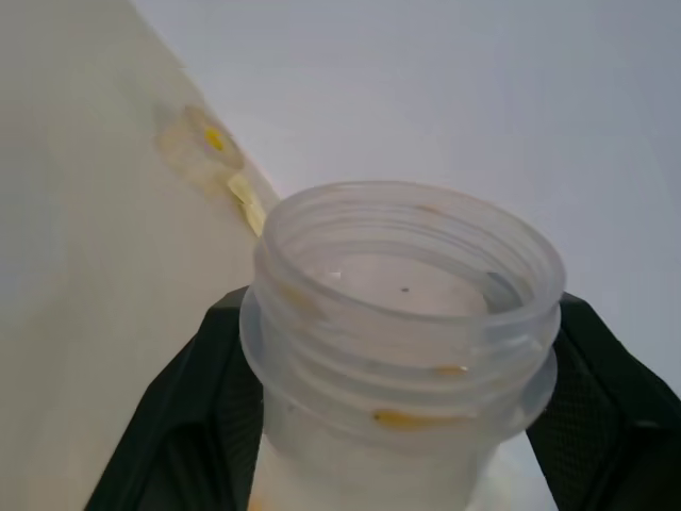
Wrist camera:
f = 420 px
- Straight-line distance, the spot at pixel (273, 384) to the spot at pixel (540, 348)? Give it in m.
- ~0.045 m.
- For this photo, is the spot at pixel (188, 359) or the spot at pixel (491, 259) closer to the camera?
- The spot at pixel (188, 359).
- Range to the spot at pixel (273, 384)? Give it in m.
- ~0.070 m.
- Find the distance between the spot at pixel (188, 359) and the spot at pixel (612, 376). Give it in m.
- ~0.065 m.
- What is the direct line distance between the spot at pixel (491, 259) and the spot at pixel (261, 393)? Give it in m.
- ~0.053 m.
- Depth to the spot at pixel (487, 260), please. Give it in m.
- ~0.088 m.
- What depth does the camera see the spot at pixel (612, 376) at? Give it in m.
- ~0.064 m.
